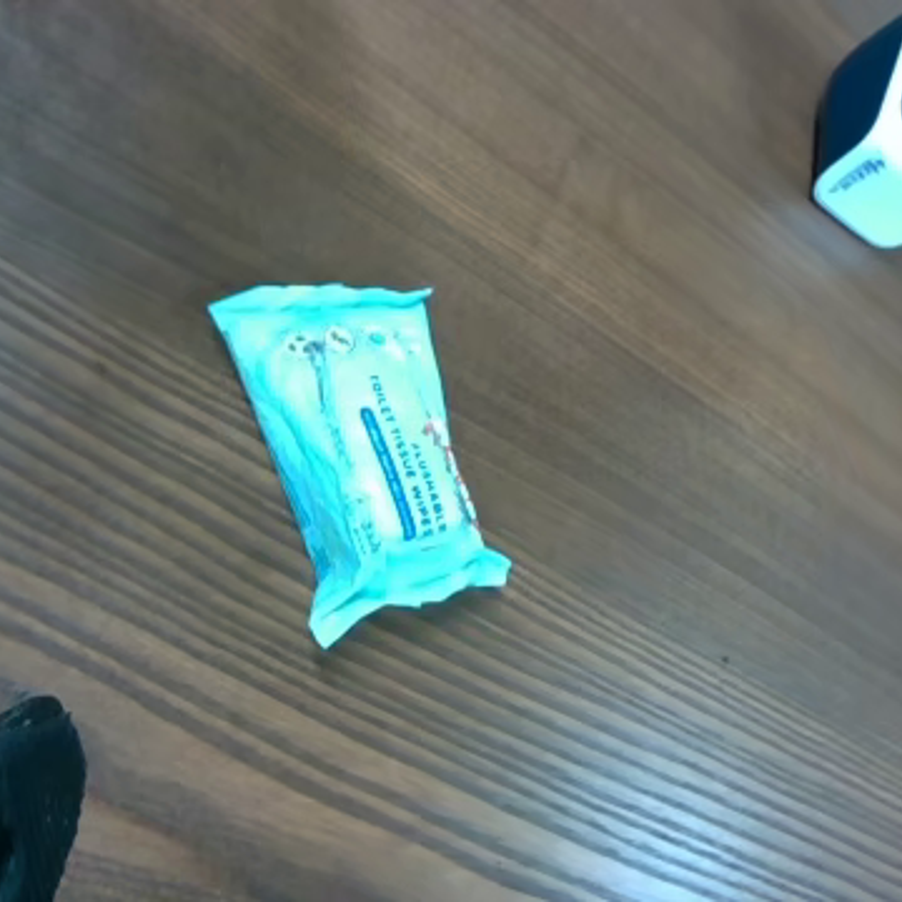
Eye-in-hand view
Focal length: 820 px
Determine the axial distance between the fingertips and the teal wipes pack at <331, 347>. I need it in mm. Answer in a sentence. The forward distance from the fingertips along the approach axis to the teal wipes pack at <331, 347> is 201 mm.
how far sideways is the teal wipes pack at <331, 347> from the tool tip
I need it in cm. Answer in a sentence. Measured left/right from the fingertips, the teal wipes pack at <331, 347> sits 5.9 cm left.
